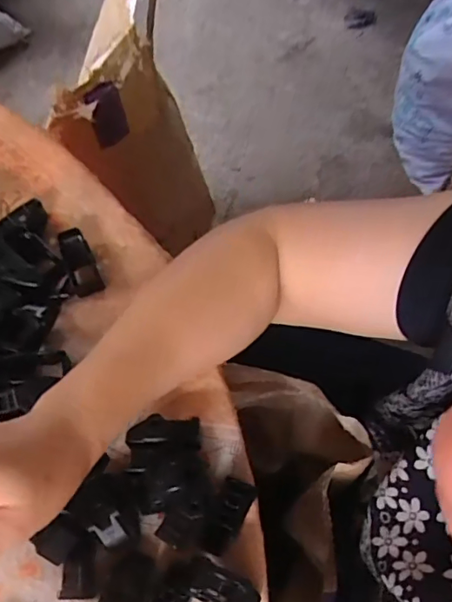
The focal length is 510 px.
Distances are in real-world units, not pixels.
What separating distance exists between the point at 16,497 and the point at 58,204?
278 millimetres

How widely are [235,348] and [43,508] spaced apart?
180mm

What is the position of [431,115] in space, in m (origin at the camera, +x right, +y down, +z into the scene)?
(0.482, -0.403, 1.361)

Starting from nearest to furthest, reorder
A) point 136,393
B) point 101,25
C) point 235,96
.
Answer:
point 136,393 → point 101,25 → point 235,96

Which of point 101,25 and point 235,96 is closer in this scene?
point 101,25

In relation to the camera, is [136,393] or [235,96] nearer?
[136,393]

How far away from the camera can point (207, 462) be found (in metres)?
0.33

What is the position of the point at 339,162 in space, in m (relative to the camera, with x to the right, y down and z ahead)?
(0.295, -0.328, 1.478)

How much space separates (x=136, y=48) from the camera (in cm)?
75.2

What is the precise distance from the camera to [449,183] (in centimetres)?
144.3

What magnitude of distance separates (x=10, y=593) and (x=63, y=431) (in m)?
0.13

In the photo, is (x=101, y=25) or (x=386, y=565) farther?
(x=101, y=25)

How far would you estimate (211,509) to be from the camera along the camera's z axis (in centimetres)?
29.7

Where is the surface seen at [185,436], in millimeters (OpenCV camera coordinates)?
(-27, 93, 327)

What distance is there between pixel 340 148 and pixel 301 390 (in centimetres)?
116.3

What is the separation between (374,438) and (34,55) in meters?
1.40

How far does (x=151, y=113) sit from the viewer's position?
0.85 m

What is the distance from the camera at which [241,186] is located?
1.42 meters

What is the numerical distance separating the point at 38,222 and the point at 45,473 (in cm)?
24.3

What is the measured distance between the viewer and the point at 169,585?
0.893 feet

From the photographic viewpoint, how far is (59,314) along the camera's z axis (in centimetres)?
39.3

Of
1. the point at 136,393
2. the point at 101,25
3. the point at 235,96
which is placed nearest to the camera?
the point at 136,393

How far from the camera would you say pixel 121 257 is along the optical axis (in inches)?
16.52
